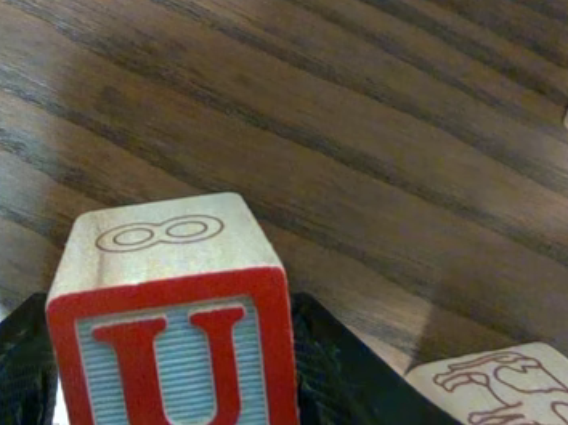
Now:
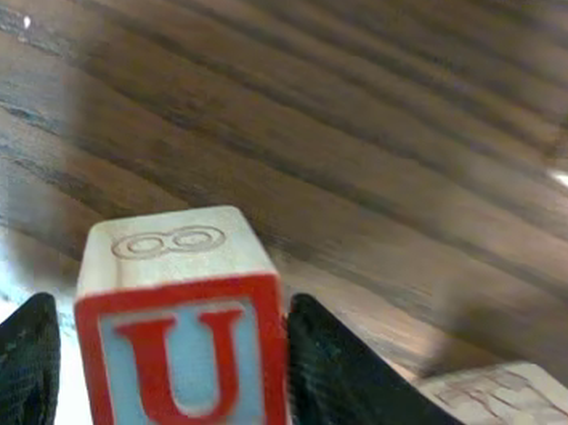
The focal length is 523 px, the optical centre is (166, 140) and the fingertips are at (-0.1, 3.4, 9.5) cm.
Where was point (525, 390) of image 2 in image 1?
[536, 373]
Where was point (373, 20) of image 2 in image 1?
out of view
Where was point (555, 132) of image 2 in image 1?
out of view
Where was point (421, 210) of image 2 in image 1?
[419, 171]
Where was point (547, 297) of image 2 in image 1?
[563, 269]
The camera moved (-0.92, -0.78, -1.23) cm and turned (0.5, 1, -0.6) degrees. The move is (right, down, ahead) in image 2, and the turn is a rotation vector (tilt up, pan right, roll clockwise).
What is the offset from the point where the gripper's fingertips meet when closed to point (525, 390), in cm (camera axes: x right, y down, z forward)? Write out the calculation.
Match in image 1: (536, 373)
Lens distortion: small
Corrected for the turn = (536, 373) rotated by (-0.5, -1, 0.6) degrees = (521, 379)
Disparity in y = 379 - 390 = -11 px
Pixels from centre = 379 - 140 = 239 px
Depth = (focal length · move down - pixels from centre · move ahead) / disparity = (523 · (-0.78) - 239 · (-1.23)) / (-11) = (-407.94 - (-293.97)) / (-11) = -113.97 / (-11) = 10.4 cm
Right of the camera ≈ 7.3 cm
Down from the camera ≈ 5.1 cm
From the fingertips = (right, down, depth) - fingertips = (7.3, 5.1, 10.4) - (-0.1, 3.4, 9.5) = (7.4, 1.7, 0.9) cm
If I closed now, would that point be between the fingertips? no
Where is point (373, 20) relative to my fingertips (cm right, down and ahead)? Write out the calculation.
Match in image 1: out of view, so can't triangulate
Estimated depth ≈ 9.9 cm
Right of the camera = (x - centre x) · depth / focal length = (373 - 166) · 9.9 / 523 = 3.9 cm
Down from the camera = (y - centre y) · depth / focal length = (20 - 140) · 9.9 / 523 = -2.3 cm
From the fingertips = (right, down, depth) - fingertips = (3.9, -2.3, 9.9) - (-0.1, 3.4, 9.5) = (4.0, -5.7, 0.4) cm
If I closed now, would that point be between the fingertips? no
